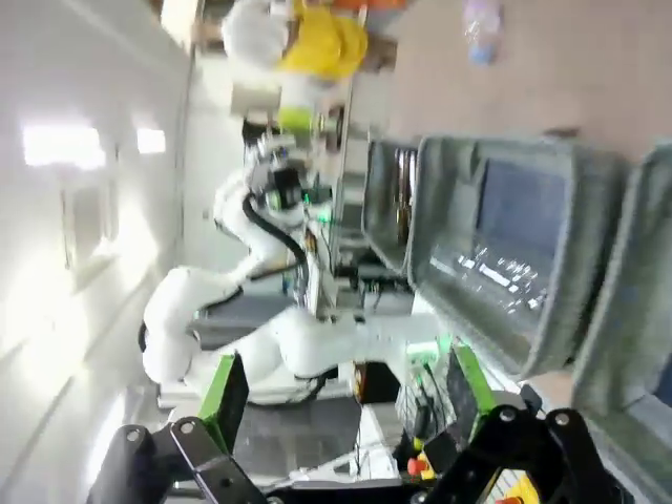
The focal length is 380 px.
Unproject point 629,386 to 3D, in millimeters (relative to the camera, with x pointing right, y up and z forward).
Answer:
(245, -107, 239)

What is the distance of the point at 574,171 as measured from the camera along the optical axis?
24.3cm

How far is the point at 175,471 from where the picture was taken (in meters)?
0.089

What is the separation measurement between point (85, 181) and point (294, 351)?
256.1cm

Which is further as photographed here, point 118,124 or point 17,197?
point 118,124

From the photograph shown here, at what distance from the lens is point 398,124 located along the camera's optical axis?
877mm

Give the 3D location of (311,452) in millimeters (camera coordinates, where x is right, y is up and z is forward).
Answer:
(-219, -1657, 2989)

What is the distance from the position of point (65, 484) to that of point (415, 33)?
315.0cm

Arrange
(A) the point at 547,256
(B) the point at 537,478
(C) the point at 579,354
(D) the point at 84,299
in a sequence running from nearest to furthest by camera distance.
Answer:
(B) the point at 537,478 → (C) the point at 579,354 → (A) the point at 547,256 → (D) the point at 84,299

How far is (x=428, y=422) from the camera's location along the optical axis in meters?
0.897

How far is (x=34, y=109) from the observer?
163.0 centimetres

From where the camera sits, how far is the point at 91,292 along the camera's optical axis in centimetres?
264.7

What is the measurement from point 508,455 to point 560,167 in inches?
13.69

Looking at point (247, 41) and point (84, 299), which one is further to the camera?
point (84, 299)

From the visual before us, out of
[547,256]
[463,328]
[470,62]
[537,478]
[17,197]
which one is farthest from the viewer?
[17,197]

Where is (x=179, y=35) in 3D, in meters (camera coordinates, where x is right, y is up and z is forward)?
(-2.257, 3.206, 4.469)

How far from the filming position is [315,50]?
2037 mm

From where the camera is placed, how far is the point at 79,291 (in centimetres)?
242.5

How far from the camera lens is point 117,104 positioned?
2.822m

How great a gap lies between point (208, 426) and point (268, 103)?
18.767ft

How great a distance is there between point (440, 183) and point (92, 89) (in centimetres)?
297.5

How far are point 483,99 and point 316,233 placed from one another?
1.839 meters

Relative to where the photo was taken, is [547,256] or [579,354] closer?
[579,354]
